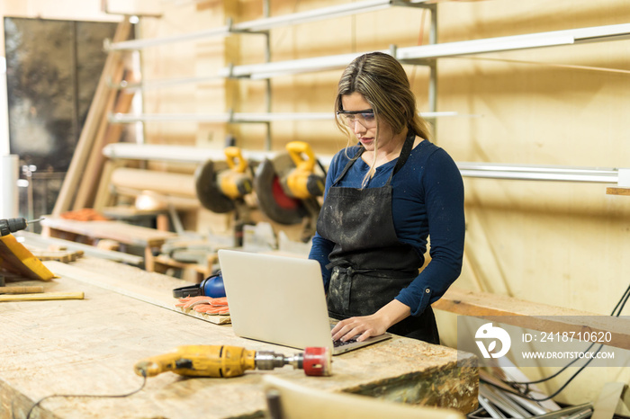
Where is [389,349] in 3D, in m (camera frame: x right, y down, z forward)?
(0.17, 0.32, 1.54)

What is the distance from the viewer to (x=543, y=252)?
2.83m

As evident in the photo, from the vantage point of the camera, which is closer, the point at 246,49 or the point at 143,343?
the point at 143,343

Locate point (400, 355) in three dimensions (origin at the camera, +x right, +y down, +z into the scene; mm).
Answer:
(193, 328, 1491)

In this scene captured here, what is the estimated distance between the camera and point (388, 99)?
1.77 meters

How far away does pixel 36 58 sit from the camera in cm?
502

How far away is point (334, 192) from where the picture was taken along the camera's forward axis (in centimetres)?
195

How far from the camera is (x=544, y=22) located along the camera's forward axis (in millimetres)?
2732

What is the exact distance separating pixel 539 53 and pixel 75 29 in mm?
3774

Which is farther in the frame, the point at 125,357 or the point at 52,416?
the point at 125,357

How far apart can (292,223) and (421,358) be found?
2.12m

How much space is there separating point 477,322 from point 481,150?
2.62 ft

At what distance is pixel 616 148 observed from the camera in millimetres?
2541

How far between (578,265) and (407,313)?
4.30 ft

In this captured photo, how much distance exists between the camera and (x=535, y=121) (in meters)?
2.79

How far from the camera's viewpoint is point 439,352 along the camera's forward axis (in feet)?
4.98

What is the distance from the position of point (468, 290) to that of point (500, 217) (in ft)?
1.29

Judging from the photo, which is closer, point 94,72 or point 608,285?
point 608,285

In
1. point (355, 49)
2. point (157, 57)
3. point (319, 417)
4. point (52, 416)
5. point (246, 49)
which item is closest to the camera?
point (319, 417)

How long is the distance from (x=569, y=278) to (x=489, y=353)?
51 cm

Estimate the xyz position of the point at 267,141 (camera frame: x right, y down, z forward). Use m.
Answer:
(-0.29, -0.42, 4.07)

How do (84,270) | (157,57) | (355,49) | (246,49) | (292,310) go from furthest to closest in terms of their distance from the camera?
(157,57) → (246,49) → (355,49) → (84,270) → (292,310)

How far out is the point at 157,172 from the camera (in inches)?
195
